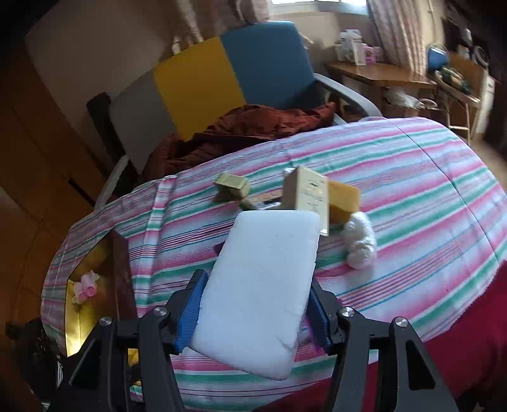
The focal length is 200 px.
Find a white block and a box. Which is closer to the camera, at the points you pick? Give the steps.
White block: at (254, 299), depth ≈ 9.3 cm
Box: at (305, 188), depth ≈ 24.9 cm
Depths: 9.3 < 24.9
Answer: white block
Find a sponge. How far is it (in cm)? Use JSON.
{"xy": [344, 196], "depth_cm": 26.9}
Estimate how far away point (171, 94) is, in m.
0.759
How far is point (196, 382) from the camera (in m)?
0.194
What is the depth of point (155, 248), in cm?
38.1
